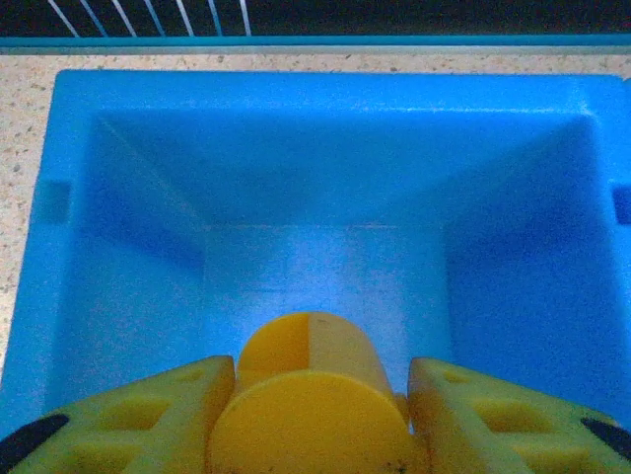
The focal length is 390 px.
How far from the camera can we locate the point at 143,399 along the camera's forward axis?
7.0 centimetres

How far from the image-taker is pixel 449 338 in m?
0.192

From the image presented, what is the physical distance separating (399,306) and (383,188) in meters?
0.074

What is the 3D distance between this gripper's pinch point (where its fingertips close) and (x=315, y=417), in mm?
23

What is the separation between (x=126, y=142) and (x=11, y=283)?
0.476 ft

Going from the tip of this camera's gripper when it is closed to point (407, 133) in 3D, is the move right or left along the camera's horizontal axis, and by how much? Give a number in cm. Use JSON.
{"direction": "right", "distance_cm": 2.5}

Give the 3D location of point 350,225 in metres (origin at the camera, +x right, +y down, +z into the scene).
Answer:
(0.018, -0.005, 0.197)

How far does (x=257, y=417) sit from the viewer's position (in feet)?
0.231

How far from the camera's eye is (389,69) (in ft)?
0.765

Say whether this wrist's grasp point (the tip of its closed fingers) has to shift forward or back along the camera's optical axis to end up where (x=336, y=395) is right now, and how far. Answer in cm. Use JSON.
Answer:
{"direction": "back", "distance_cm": 2.3}

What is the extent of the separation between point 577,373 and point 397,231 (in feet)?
0.354

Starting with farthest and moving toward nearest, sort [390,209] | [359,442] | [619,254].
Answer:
[390,209] > [619,254] > [359,442]

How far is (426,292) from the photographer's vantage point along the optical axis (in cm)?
19.7

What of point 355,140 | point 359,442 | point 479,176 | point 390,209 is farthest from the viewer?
point 390,209

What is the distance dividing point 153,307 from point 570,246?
0.135 m

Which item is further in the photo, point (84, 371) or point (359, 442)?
point (84, 371)

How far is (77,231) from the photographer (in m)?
0.093

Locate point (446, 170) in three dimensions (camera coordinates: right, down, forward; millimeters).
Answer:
(45, -23, 131)

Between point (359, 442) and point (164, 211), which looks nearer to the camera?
point (359, 442)

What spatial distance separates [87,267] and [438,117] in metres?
0.100

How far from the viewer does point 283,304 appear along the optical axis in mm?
195

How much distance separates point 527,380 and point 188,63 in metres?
0.239

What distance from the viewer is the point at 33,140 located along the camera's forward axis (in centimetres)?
21.8

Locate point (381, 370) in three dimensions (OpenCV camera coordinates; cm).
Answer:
(1.5, 3.0, 8.5)

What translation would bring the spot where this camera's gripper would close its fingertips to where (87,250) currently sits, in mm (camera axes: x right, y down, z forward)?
(-60, -31, 5)

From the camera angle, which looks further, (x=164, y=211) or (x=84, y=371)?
(x=164, y=211)

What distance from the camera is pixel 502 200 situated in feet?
0.460
